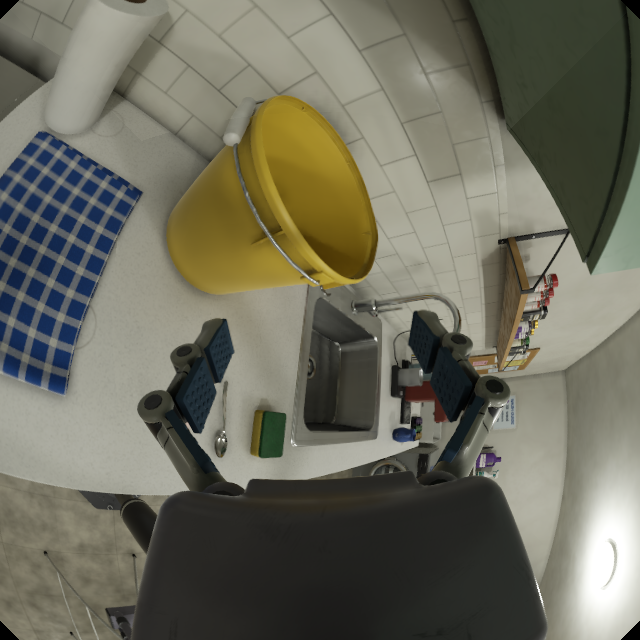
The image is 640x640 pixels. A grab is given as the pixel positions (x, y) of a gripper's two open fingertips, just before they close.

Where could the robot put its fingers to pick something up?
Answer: [[208, 439], [230, 444]]

